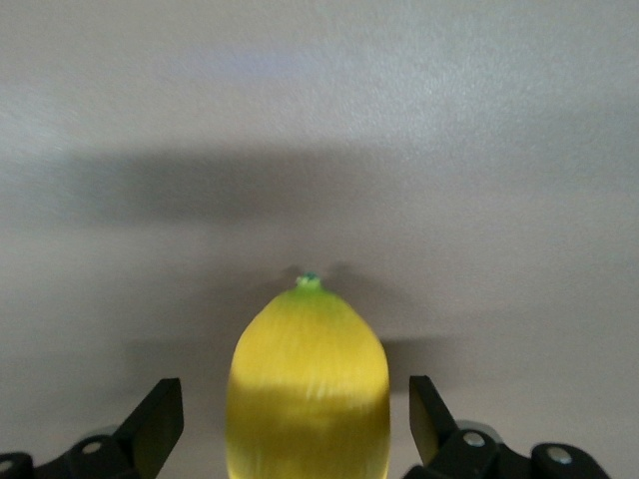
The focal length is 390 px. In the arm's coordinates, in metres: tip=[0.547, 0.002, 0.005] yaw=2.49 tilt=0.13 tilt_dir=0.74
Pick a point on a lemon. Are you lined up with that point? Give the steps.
Lemon: pixel (310, 418)
Where the gripper would land: (297, 371)
Error right in the image ≈ 0.007 m
Error up in the image ≈ 0.018 m, ignoring height (the point only appears below the landing spot because of the viewpoint)
Image right, in the arm's axes = (cos(yaw), sin(yaw)) = (cos(2.49), sin(2.49)) = (-0.795, 0.606)
Image up, in the arm's axes = (-sin(yaw), cos(yaw)) = (-0.606, -0.795)
Move = error right × image right + error up × image up = 0.007 × (-0.795, 0.606) + 0.018 × (-0.606, -0.795) = (-0.016, -0.010) m
Target = tip + move = (0.547, 0.002) + (-0.016, -0.010) = (0.531, -0.008) m
Length of the move = √((-0.016)² + (-0.010)²) = 0.019 m
Lined up (within 0.02 m)? 0.019 < 0.02, so yes
